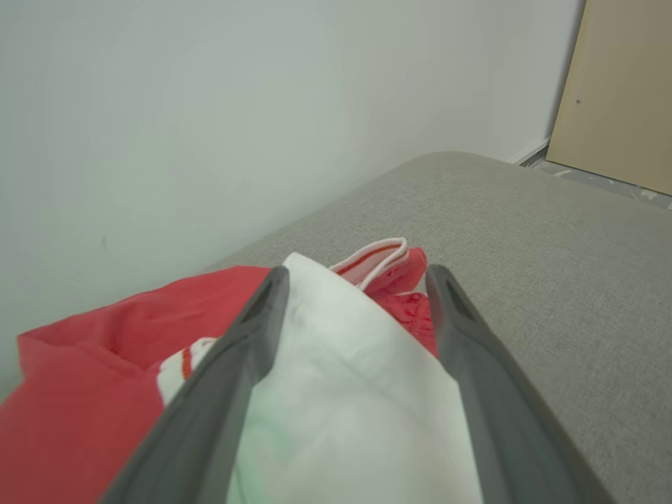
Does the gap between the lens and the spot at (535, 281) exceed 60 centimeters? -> No
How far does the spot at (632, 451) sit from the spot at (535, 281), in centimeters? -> Around 13.4 centimeters
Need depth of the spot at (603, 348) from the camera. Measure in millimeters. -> Around 220 millimeters
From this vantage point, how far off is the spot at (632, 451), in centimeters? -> Around 17.0 centimeters
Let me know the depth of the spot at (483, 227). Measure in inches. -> Around 13.3 inches
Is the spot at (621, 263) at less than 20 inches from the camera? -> Yes
